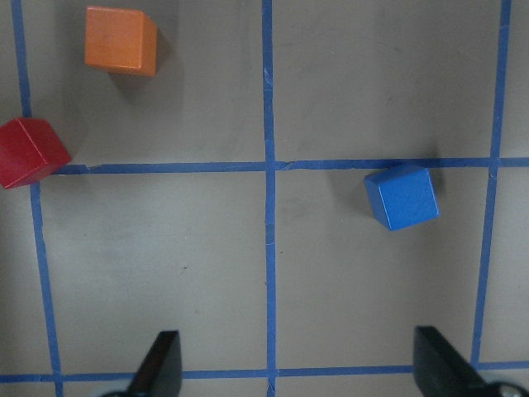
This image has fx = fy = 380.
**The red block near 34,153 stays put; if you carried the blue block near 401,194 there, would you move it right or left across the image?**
left

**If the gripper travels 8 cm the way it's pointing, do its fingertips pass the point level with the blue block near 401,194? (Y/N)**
N

